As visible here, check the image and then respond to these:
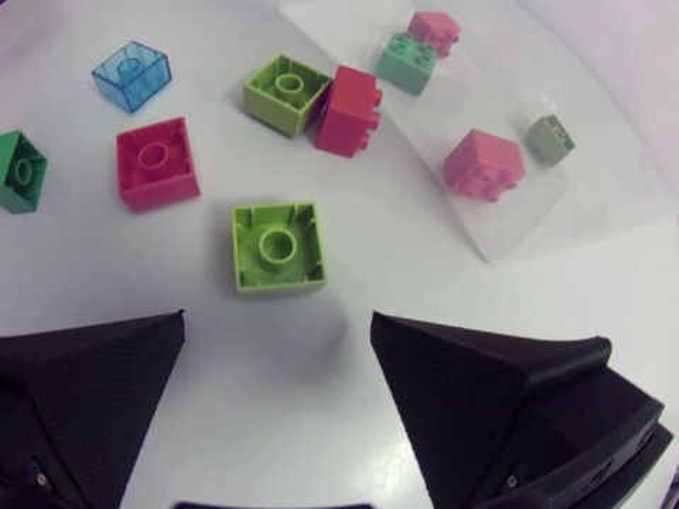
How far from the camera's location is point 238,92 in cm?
15.2

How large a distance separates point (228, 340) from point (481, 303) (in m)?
0.121

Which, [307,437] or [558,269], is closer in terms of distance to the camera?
[307,437]

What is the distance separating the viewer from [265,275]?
0.376 feet

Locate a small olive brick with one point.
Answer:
[553,137]

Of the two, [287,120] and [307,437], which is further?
[287,120]

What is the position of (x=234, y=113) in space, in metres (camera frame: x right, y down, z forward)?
(-0.052, -0.072, 0.147)

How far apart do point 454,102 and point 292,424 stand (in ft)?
0.688

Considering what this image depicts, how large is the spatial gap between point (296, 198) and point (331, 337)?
62 mm

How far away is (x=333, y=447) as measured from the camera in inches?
4.57

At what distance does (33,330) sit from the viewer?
92mm

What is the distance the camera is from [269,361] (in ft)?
0.393

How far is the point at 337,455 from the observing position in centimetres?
11.5

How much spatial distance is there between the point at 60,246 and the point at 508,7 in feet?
1.854

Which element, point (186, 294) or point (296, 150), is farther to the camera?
point (296, 150)

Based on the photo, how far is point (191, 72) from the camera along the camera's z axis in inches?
5.87

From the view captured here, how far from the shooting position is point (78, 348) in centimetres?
4.4

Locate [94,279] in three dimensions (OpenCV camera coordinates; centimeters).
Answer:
(-10.3, 1.2, 10.8)

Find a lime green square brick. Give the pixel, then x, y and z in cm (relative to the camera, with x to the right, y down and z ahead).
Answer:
(277, 245), at (-2.3, -0.3, 11.9)
